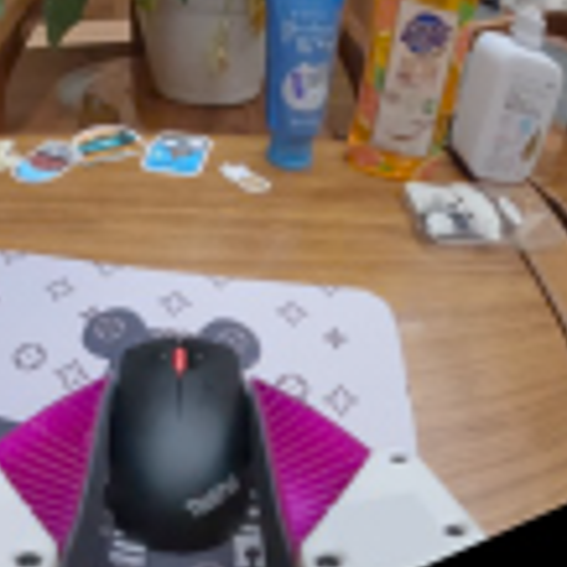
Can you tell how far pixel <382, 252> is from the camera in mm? 305 mm
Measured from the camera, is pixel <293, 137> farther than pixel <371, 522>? yes
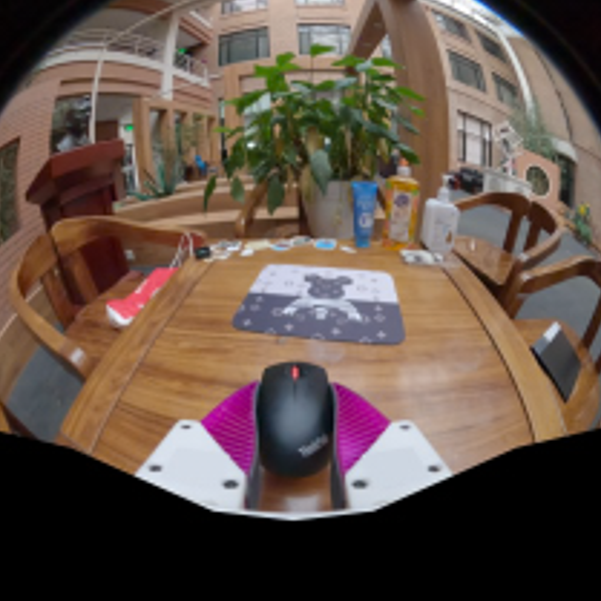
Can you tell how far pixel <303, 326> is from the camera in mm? 356 mm
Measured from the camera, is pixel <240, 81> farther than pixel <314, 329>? yes
